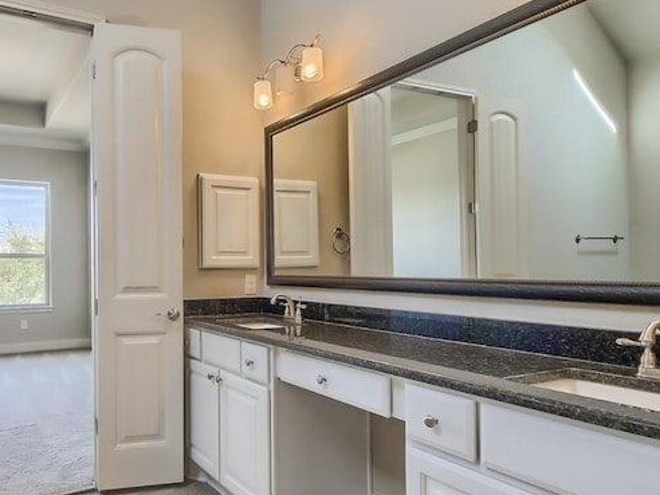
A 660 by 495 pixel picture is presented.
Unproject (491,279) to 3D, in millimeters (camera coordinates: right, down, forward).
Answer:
(522, 116, 1912)

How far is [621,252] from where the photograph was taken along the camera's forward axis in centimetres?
161

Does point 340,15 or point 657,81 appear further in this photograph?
point 340,15

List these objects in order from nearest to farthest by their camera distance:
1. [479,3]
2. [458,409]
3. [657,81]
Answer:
1. [458,409]
2. [657,81]
3. [479,3]

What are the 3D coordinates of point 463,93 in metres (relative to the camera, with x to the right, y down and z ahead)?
(0.45, -0.56, 2.01)

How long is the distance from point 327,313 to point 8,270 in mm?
5124

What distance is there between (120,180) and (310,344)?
1.31 meters

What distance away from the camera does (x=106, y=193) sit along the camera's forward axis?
233 cm

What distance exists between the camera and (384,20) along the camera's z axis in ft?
7.72

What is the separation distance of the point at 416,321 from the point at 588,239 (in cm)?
70

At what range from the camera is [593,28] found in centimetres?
170

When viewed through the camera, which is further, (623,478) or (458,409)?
(458,409)

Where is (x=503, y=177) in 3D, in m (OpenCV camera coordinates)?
(0.55, -0.23, 1.90)

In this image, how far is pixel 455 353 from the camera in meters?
1.73

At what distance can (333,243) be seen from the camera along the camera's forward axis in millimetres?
2559

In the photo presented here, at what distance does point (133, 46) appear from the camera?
8.03 ft

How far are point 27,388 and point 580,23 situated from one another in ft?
15.5

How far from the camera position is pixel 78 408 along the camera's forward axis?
366 centimetres

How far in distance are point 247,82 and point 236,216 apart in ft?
2.76

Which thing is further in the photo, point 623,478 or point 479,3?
point 479,3

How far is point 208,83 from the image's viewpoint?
287 cm

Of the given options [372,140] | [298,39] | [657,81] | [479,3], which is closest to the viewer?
[657,81]

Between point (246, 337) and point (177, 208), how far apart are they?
0.85 metres
